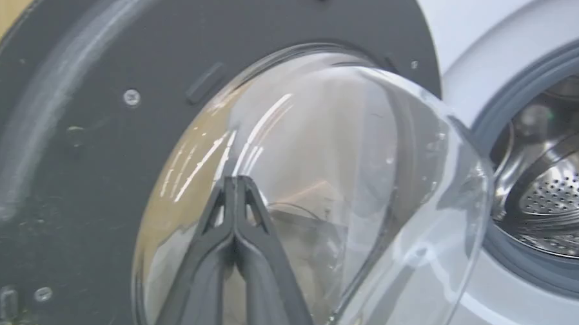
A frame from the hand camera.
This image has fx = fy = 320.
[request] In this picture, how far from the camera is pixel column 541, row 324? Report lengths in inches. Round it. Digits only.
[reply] 18
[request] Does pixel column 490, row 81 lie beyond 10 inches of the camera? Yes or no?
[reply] yes
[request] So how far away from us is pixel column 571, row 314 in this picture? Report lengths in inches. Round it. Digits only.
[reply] 18
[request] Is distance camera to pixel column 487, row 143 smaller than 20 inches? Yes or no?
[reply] yes
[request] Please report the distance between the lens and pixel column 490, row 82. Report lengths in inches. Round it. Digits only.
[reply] 16
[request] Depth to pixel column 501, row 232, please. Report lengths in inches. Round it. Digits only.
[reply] 18
